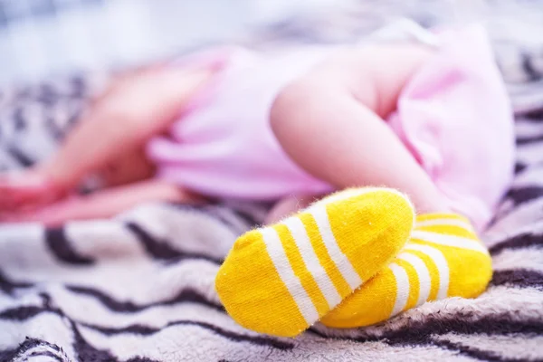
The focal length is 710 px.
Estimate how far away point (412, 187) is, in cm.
39.3
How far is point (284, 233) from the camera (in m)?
0.349
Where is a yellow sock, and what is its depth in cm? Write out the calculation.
Location: (311, 260)
Opposite edges: (226, 309), (409, 202)
Span in pixels = √((409 - 226)² + (309 - 202)²) = 212 px
Physical span ≈ 10.4 cm
Depth = focal length × physical span / span in pixels = 710 × 10.4 / 212 = 34.8 cm
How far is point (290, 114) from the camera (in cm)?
42.7
